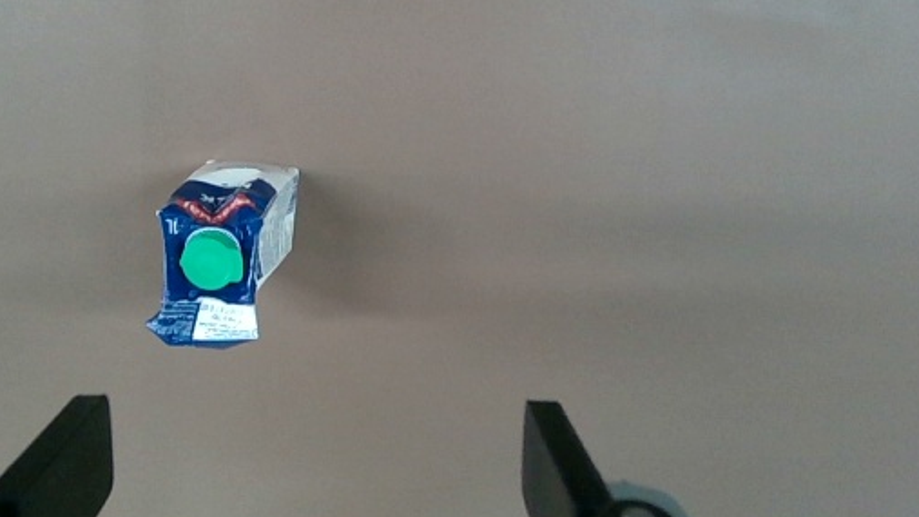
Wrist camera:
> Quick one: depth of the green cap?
38.2 cm or so.
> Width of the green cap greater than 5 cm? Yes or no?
No
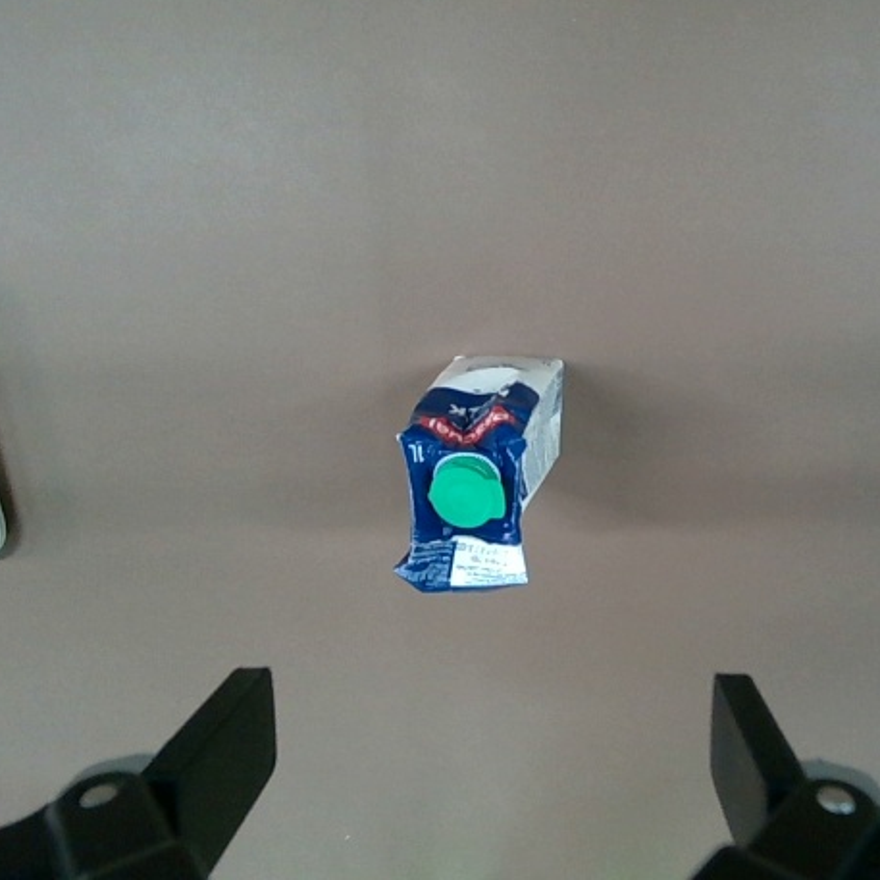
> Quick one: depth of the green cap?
33.1 cm or so.
